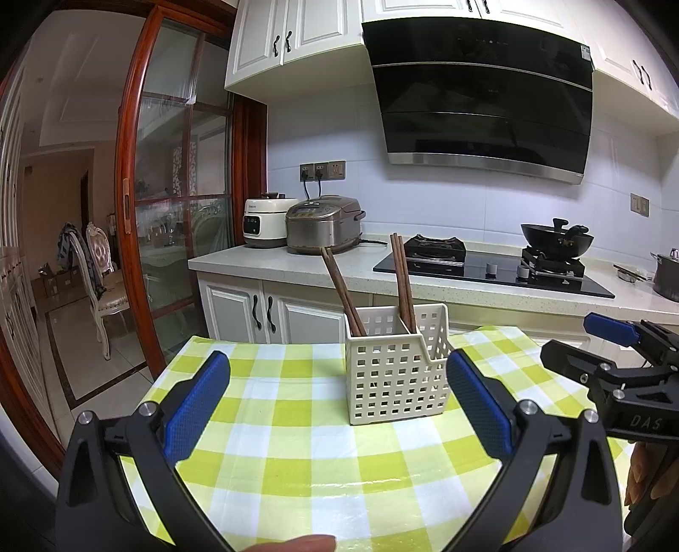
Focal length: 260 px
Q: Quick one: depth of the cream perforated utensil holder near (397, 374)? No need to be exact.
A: approximately 30cm
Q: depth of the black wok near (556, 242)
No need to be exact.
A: approximately 61cm
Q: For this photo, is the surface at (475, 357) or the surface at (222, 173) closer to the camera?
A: the surface at (475, 357)
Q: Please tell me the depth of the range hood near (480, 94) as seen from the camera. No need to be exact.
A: approximately 68cm
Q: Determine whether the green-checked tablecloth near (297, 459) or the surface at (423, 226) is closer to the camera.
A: the green-checked tablecloth near (297, 459)
